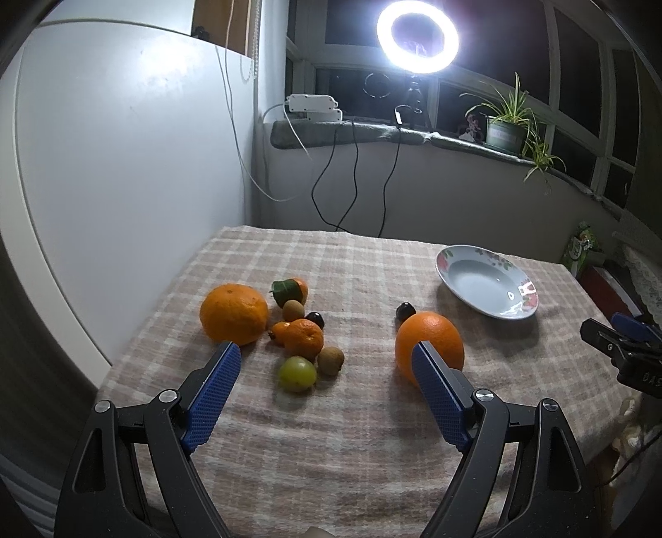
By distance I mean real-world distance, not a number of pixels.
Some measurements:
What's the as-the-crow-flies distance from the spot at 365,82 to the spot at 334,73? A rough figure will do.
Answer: 18 centimetres.
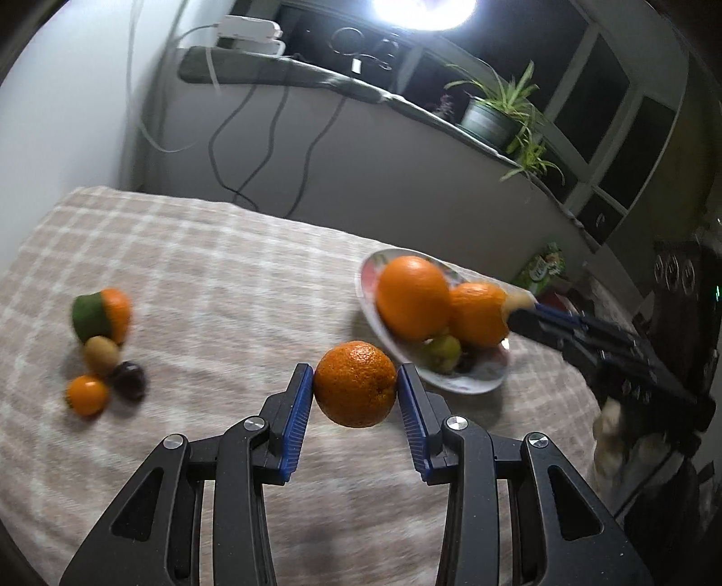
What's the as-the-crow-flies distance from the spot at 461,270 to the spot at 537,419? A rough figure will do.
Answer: 26 centimetres.
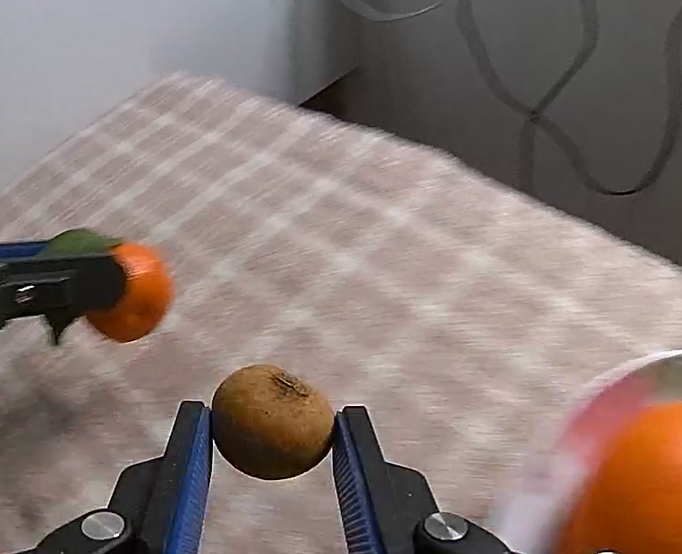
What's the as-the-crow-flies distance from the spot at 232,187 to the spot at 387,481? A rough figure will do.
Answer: 25 centimetres.
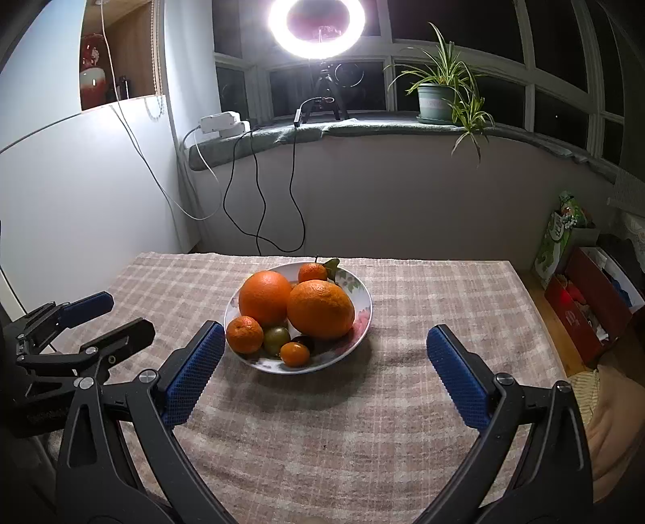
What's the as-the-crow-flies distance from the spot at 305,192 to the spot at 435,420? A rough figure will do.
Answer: 60 centimetres.
